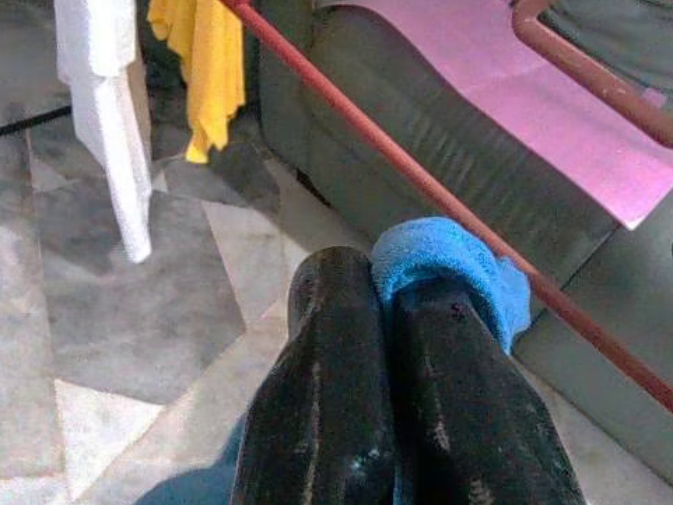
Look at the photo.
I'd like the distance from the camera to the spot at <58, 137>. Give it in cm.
117.3
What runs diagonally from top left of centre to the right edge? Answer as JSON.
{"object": "thin red rod"}
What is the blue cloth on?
The right gripper finger's tip
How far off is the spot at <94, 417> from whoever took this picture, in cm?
80.9
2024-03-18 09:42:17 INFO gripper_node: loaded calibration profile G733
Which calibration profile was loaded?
The calibration profile loaded was G733.
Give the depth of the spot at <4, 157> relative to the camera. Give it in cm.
110.5
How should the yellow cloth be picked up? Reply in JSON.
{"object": "yellow cloth", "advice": "Pinch a fold gently and lift slowly so it doesn't snag."}
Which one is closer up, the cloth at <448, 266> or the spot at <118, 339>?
cloth at <448, 266>
